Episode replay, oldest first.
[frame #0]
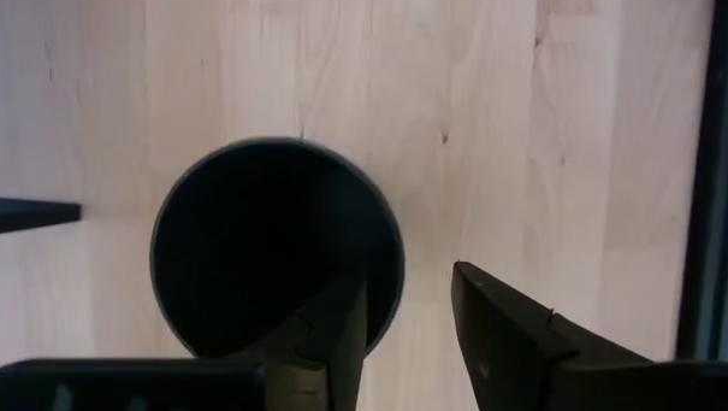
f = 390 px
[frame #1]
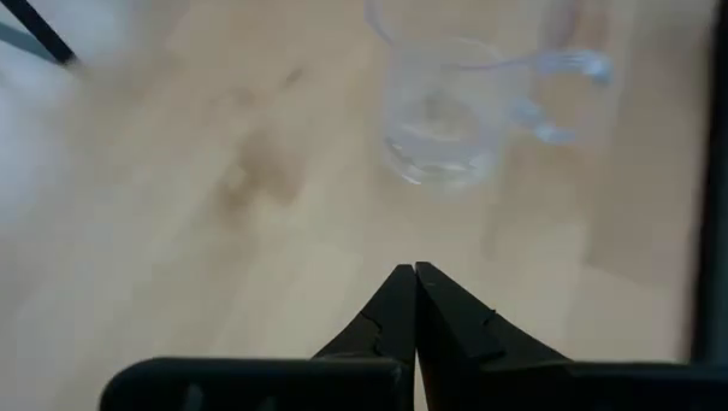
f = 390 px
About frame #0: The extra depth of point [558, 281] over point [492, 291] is 16 centimeters.
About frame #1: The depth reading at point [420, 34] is 26 centimeters.
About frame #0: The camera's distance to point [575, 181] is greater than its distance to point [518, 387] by 17 centimeters.
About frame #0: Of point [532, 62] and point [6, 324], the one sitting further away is point [6, 324].
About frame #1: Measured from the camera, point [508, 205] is 20 centimeters away.
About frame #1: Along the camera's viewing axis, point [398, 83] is 24 centimeters out.
